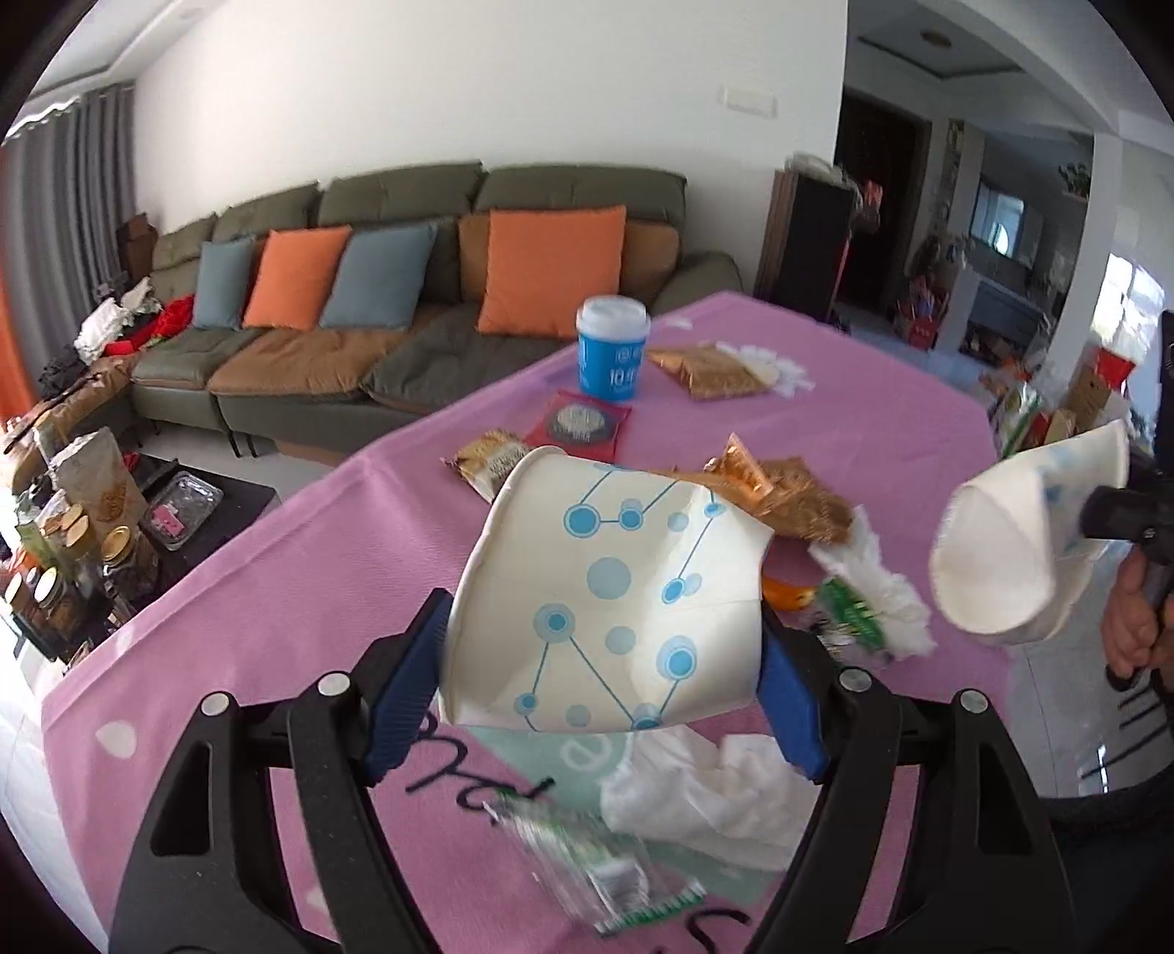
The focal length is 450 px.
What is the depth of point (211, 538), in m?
0.556
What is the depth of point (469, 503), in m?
0.250
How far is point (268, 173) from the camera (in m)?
1.414
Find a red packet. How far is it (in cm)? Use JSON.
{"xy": [583, 424], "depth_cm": 31.9}
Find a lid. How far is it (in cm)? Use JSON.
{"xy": [613, 315], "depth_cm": 31.7}
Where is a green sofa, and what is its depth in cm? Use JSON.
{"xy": [447, 277], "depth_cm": 137.0}
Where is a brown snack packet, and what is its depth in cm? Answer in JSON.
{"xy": [491, 459], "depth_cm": 27.0}
